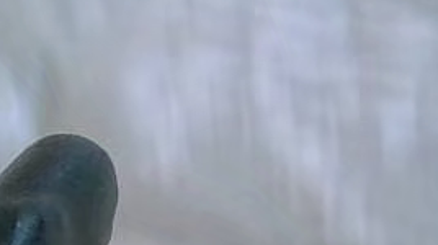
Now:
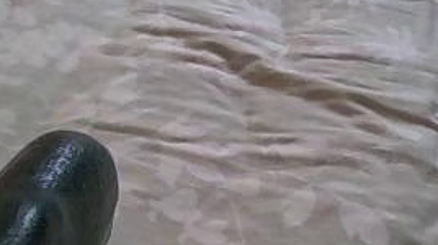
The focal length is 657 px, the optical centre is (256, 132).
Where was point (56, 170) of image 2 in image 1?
on the gripper
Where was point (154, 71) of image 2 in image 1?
out of view
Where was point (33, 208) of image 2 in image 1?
on the gripper
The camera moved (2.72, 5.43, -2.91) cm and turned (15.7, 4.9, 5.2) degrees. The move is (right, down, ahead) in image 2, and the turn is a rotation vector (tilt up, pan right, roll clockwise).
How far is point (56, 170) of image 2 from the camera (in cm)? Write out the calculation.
Match in image 1: it moves with the camera, so can't triangulate
Estimated depth ~ 8.7 cm
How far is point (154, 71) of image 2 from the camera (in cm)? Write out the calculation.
Match in image 1: out of view, so can't triangulate
Estimated depth ~ 47.3 cm
